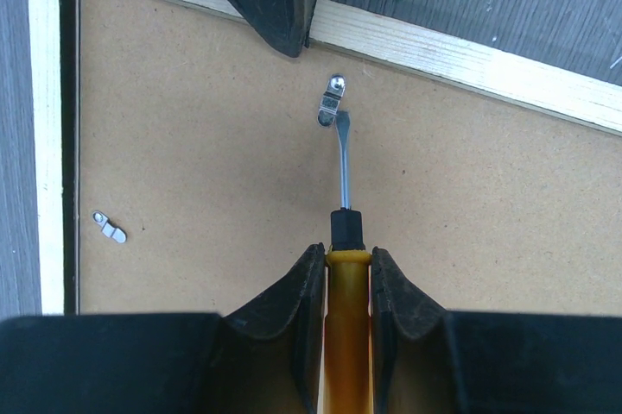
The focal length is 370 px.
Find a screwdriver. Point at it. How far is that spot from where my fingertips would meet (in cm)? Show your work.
Where the fingertips would meet: pixel (345, 254), depth ≈ 14.9 cm
Screwdriver: pixel (348, 258), depth ≈ 12.7 cm
Forward = object depth - fingertip depth = 12.7 - 14.9 = -2.2 cm
Right of the fingertips ≈ 0.1 cm
Down from the fingertips ≈ -0.1 cm
Total distance = √(forward² + right² + down²) = √((-2.2)² + 0.1² + (-0.1)²) = 2.2 cm
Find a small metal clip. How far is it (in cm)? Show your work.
Position in the image: (335, 85)
Opposite edges: (323, 125), (339, 74)
Size in pixels = √((339 - 323)² + (125 - 74)²) = 53 px
Real size ≈ 2.3 cm
Distance = focal length × real size / size in pixels = 370 × 2.3 / 53 = 16.1 cm
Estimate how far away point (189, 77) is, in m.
0.168
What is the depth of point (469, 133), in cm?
15.8
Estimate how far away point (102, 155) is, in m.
0.188
